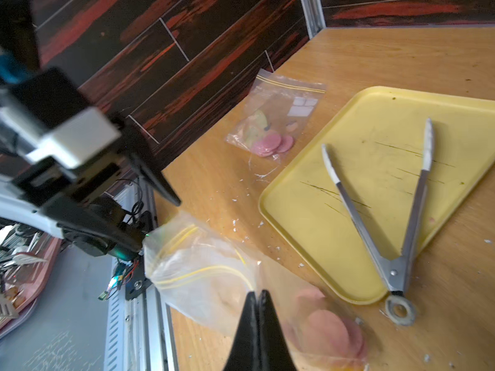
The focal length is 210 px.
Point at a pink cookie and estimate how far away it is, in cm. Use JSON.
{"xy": [286, 144], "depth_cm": 42.6}
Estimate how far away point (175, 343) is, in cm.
30.3
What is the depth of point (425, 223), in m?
0.236
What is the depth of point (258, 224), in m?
0.350
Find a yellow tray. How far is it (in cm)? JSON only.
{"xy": [372, 134], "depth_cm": 33.8}
